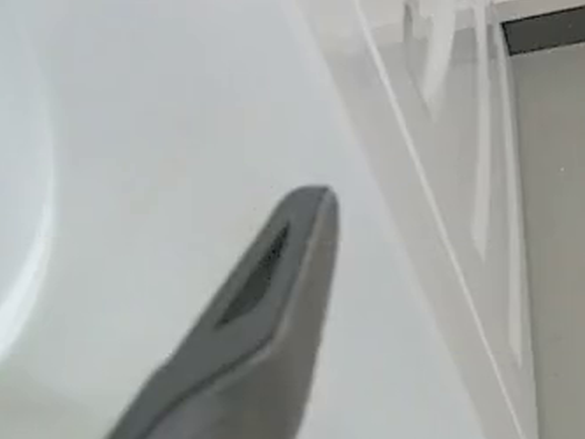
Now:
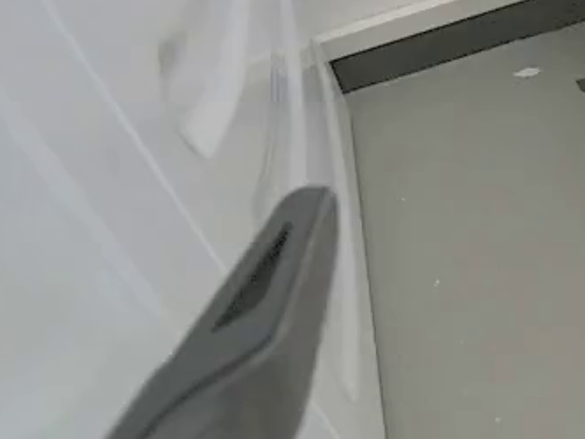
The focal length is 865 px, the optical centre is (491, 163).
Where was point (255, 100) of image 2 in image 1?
[460, 61]
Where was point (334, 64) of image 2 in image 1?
[505, 25]
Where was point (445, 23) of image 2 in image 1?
out of view
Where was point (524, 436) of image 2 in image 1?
out of view
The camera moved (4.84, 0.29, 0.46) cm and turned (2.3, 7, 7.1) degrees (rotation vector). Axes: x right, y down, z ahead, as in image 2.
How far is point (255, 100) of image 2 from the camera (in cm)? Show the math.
Match in image 1: (460, 61)
Lens distortion: small
With the camera's turn undone = (460, 61) rotated by (-2.3, -7, -7.1) degrees = (343, 106)
Disparity in x = 343 − 255 = 88 px
Pixels from centre = 343 − 491 = -148 px
Depth = (focal length × move right − pixels from centre × move ahead) ÷ disparity = (865 × 4.84 − (-148) × 0.46) ÷ 88 = (4186.6 − (-68.08)) ÷ 88 = 4254.68 ÷ 88 = 48.3 cm
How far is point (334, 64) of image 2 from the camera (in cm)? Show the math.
Match in image 1: (505, 25)
Lens distortion: small
With the camera's turn undone = (505, 25) rotated by (-2.3, -7, -7.1) degrees = (384, 65)
Disparity in x = 384 − 334 = 50 px
Pixels from centre = 384 − 491 = -107 px
Depth = (focal length × move right − pixels from centre × move ahead) ÷ disparity = (865 × 4.84 − (-107) × 0.46) ÷ 50 = (4186.6 − (-49.22)) ÷ 50 = 4235.82 ÷ 50 = 84.7 cm
